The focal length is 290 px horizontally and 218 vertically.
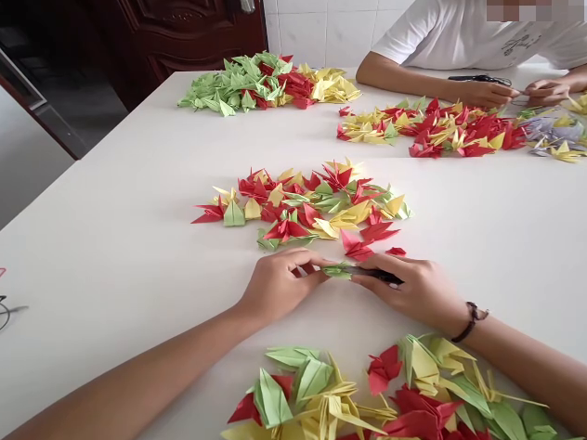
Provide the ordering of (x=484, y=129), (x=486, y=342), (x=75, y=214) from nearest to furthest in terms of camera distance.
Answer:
(x=486, y=342), (x=75, y=214), (x=484, y=129)

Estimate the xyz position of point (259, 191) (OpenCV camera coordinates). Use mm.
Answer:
(-50, -60, 435)

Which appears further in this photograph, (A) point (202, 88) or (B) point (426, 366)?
(A) point (202, 88)

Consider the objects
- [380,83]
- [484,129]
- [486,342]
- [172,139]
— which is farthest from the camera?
[380,83]

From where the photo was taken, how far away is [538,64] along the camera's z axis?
79.0cm

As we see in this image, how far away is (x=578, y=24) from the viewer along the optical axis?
2.052ft

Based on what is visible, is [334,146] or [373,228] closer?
[373,228]

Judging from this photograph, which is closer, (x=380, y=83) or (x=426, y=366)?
(x=426, y=366)

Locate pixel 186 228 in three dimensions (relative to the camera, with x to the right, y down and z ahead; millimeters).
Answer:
(-149, 14, 418)

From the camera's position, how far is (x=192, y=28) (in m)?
1.380

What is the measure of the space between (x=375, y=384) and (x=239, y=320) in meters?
0.134

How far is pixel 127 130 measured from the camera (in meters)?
0.648

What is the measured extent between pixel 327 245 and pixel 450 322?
0.536 ft

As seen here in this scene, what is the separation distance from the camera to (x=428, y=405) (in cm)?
23.4

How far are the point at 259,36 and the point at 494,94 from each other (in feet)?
4.653

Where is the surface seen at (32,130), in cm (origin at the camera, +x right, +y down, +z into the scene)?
(-96.3, -44.5, 106.0)

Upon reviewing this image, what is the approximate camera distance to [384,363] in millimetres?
278

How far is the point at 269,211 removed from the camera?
39.8 cm

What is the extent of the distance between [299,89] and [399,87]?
10.01 inches

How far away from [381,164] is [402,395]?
40.7cm

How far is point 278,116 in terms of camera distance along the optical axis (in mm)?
662

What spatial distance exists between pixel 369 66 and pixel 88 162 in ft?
2.401

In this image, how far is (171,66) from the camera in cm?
161.6
